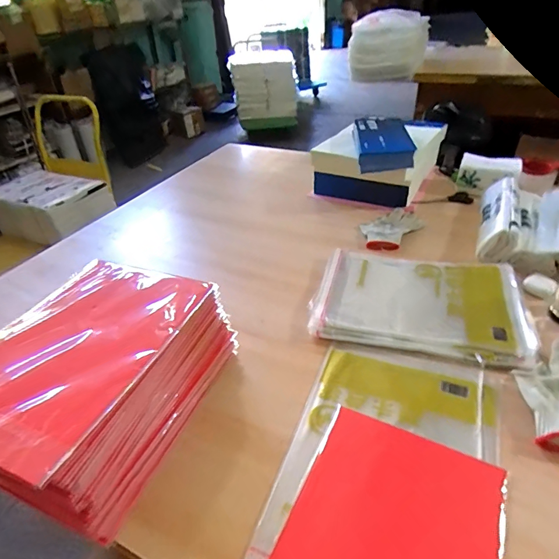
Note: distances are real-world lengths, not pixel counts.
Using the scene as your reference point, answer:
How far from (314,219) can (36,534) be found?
1216 mm

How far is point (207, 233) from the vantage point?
981 mm

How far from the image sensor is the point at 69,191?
6.832ft

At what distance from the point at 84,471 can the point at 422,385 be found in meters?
0.442

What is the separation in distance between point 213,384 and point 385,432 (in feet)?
0.831

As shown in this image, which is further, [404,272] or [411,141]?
[411,141]

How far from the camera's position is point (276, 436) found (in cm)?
52.2

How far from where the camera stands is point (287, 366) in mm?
621

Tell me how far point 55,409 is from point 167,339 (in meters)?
0.134

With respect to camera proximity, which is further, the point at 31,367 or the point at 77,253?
the point at 77,253

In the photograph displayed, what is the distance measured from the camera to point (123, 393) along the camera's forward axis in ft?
1.355

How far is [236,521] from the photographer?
1.454 feet

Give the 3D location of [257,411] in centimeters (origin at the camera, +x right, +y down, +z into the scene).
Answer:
(-3.2, 18.8, 55.8)

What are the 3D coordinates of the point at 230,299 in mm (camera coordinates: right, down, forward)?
(-95, 38, 768)

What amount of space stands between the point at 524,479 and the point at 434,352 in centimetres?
20.0

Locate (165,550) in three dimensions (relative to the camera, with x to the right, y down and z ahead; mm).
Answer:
(-124, 294, 426)

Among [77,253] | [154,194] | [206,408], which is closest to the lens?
[206,408]

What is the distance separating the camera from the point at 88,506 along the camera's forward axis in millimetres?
396

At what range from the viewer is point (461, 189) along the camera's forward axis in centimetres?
104.3

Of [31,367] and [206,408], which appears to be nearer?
[31,367]

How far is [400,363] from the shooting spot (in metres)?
0.603

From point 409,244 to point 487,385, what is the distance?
382 millimetres

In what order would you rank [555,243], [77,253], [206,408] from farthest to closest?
[77,253]
[555,243]
[206,408]
